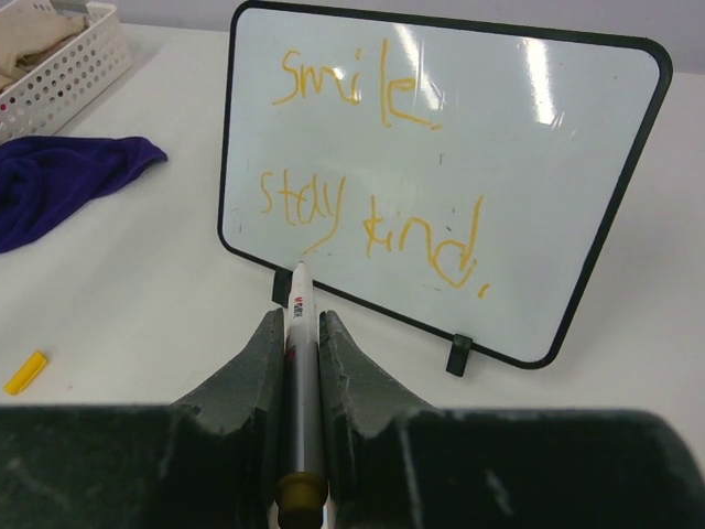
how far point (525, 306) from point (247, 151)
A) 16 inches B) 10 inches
B
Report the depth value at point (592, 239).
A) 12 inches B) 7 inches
A
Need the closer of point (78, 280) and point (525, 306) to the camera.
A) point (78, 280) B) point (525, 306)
B
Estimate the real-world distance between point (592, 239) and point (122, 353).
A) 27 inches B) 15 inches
B
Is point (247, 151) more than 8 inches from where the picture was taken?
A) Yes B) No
A
